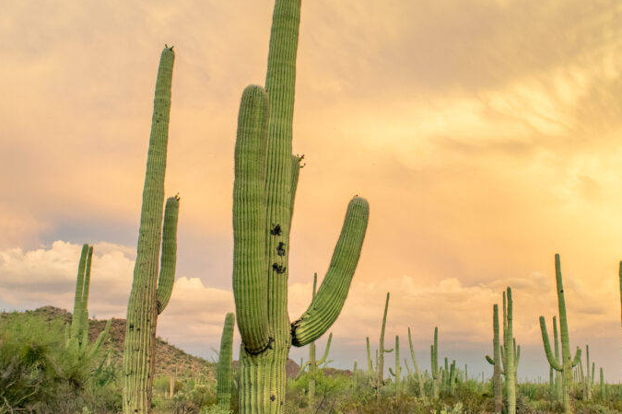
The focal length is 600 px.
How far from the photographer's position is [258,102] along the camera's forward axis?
5.95 metres

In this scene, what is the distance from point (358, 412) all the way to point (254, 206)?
8.19 m

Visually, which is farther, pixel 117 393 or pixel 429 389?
pixel 429 389

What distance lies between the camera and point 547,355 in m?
15.6

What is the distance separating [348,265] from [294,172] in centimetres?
148

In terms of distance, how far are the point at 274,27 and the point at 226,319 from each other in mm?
7446

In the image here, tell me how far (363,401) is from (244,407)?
902 centimetres

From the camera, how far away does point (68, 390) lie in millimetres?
12289

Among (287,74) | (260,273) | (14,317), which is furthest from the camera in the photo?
(14,317)

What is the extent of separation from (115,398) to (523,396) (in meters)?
10.3

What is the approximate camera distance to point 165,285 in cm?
981

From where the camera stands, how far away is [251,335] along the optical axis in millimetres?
5644

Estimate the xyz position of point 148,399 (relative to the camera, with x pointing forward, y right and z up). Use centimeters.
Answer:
(906, -237, -285)

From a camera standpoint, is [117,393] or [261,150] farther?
[117,393]

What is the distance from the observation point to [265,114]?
6026 millimetres

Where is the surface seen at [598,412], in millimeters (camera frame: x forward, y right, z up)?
(13298, 6701, -4811)

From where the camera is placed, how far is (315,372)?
57.0 feet

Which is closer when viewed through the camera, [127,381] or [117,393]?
[127,381]

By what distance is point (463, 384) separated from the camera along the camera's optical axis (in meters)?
18.5

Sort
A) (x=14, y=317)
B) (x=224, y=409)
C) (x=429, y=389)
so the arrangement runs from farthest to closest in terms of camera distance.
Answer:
(x=429, y=389) → (x=14, y=317) → (x=224, y=409)

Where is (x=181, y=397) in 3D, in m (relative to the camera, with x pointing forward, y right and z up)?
(15.39, -3.24, -4.82)

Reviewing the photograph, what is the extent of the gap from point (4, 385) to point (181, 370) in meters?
28.7

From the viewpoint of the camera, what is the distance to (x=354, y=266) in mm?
6499
